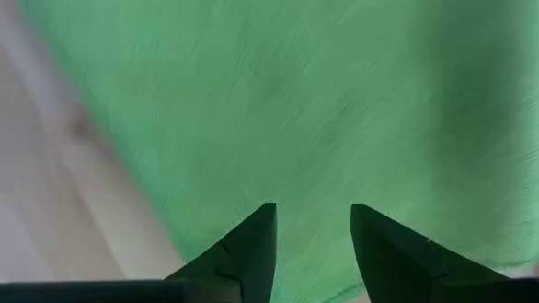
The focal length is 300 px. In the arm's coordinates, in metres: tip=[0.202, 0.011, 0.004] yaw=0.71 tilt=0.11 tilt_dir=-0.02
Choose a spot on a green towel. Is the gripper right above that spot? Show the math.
Green towel: at (314, 105)
Spot straight below the gripper: (315, 192)
Offset right in the image ≈ -0.002 m
Offset up in the image ≈ 0.036 m
Image right, in the arm's axes = (cos(yaw), sin(yaw)) = (cos(0.71), sin(0.71)) = (0.758, 0.652)
Image up, in the arm's axes = (-sin(yaw), cos(yaw)) = (-0.652, 0.758)
Move = offset right × image right + offset up × image up = -0.002 × (0.758, 0.652) + 0.036 × (-0.652, 0.758) = (-0.025, 0.026) m
Goal = tip + move = (0.202, 0.011) + (-0.025, 0.026) = (0.177, 0.037) m
Distance to move = √((-0.025)² + 0.026²) = 0.036 m
Lined up (within 0.02 m)? 0.036 ≥ 0.02, so no
